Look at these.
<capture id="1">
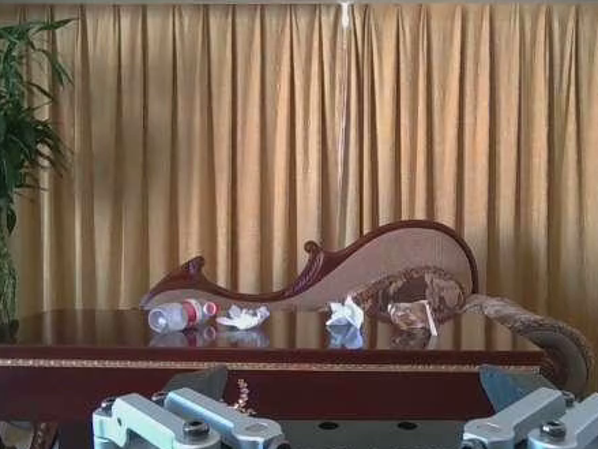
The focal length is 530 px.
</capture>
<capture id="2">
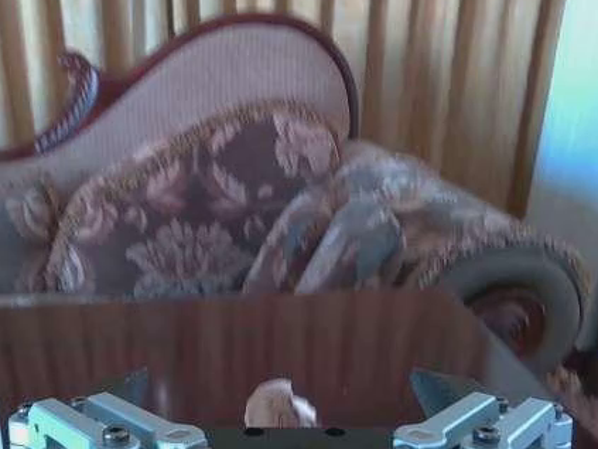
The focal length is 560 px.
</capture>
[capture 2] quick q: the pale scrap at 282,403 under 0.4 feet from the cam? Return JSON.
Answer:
{"estimate": false}
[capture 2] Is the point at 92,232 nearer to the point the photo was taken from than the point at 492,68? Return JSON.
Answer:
{"estimate": true}
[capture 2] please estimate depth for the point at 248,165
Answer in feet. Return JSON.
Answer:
{"estimate_ft": 4.5}
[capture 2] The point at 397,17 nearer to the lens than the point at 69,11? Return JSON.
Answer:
{"estimate": false}
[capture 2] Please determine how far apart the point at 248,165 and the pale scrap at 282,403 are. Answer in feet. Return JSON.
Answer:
{"estimate_ft": 3.7}
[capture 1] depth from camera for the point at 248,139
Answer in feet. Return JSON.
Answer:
{"estimate_ft": 10.5}
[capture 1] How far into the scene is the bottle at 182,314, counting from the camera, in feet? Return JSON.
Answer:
{"estimate_ft": 3.8}
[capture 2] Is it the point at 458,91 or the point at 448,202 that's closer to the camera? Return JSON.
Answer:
{"estimate": "point at 448,202"}
